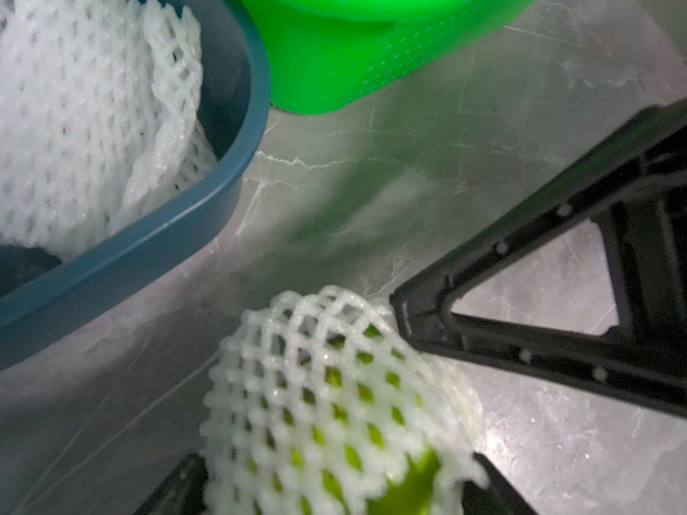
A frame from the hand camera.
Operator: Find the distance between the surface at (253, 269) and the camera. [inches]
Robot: ~6.4 in
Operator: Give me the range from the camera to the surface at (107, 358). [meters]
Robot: ~0.140 m
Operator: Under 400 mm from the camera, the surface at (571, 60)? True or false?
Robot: true
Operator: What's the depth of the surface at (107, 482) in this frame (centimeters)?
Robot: ~12.9 cm
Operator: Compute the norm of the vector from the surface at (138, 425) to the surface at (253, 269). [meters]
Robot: ~0.071 m
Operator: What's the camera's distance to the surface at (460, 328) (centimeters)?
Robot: ~9.0 cm
